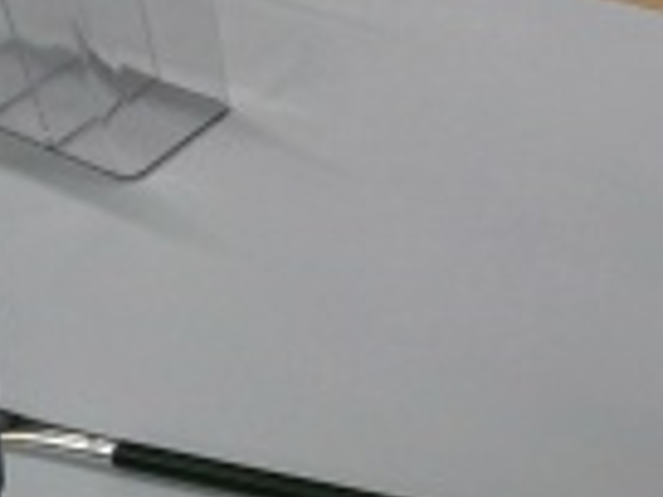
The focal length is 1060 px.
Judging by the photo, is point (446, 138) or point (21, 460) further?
point (446, 138)

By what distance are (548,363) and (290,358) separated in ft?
0.244

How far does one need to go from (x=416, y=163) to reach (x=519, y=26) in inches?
4.17

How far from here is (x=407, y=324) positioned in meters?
0.316

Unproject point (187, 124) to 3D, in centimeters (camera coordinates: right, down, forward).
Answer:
(-5.3, -4.6, 39.9)

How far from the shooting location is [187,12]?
1.235 feet

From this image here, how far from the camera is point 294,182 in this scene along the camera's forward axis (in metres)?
0.376

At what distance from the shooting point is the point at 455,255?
33.7 centimetres

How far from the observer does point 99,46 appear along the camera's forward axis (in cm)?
35.2

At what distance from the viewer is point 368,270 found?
13.26 inches

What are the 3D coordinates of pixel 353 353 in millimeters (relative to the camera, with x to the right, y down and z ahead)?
(7, 30, 309)

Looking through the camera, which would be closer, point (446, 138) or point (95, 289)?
point (95, 289)

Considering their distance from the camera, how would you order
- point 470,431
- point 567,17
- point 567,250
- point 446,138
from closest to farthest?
1. point 470,431
2. point 567,250
3. point 446,138
4. point 567,17

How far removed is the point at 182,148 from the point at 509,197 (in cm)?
12.4

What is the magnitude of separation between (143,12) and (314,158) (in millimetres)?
79

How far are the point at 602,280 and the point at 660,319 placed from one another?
23 mm

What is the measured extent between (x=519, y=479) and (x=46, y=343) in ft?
0.486

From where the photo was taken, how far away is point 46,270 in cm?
35.2

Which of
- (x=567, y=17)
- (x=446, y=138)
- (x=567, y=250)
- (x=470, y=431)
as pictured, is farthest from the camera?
(x=567, y=17)

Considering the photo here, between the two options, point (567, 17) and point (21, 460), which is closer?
point (21, 460)

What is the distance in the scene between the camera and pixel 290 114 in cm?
40.9

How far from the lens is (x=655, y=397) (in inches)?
11.20

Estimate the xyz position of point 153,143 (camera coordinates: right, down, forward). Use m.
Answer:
(-0.064, -0.038, 0.389)
